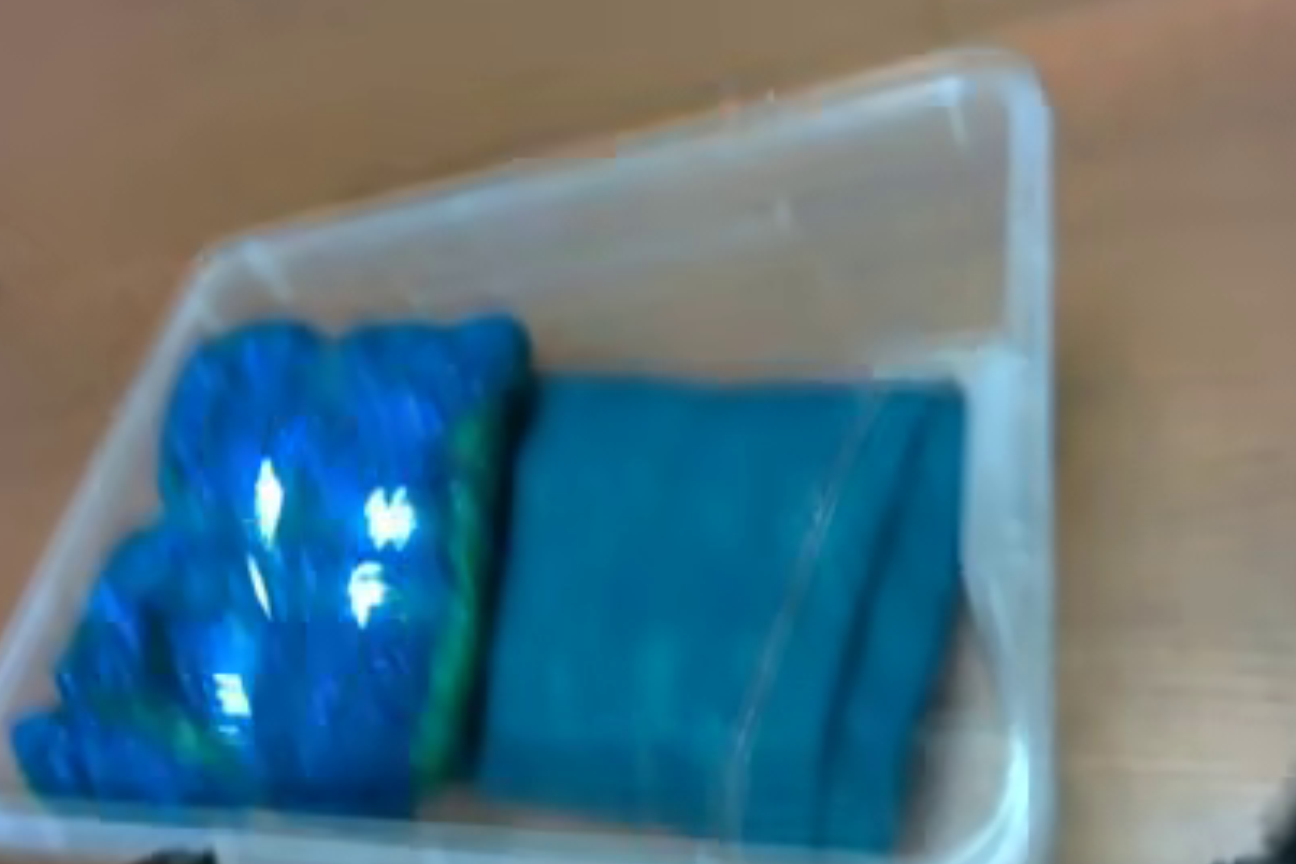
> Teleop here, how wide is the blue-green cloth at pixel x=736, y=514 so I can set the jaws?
16.4 cm.
